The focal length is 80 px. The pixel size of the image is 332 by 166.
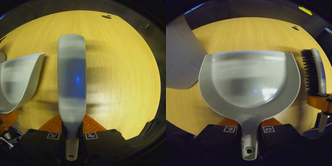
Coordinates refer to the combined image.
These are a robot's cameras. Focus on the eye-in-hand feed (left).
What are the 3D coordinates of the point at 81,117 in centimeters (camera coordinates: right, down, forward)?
(0.0, 5.1, 8.7)

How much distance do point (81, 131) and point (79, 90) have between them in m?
0.059

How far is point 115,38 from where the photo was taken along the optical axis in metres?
0.175

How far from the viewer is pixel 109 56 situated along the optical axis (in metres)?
0.166

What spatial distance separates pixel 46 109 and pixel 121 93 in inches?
7.14

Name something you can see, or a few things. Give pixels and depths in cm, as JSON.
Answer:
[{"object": "broom", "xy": [71, 78], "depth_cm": 7.9}]

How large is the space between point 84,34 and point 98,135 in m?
0.254

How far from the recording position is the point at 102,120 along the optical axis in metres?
0.145

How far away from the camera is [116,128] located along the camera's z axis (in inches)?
5.55

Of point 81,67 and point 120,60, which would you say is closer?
point 81,67

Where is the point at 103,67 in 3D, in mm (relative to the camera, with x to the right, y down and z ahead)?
(47, -41, 162)

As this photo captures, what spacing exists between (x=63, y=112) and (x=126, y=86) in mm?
153

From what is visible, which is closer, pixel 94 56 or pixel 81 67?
pixel 81 67

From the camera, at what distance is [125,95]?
0.153m

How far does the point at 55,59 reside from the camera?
0.164 meters

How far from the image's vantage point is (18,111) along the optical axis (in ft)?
0.470
